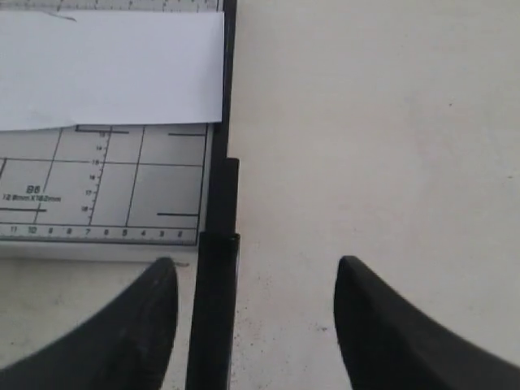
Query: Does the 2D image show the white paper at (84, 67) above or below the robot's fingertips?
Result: Above
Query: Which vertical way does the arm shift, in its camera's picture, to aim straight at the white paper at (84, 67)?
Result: up
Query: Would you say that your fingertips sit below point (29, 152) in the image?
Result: Yep
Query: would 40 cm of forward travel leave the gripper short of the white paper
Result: Nope
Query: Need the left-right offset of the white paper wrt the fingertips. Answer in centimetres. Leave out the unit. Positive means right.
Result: -11.6
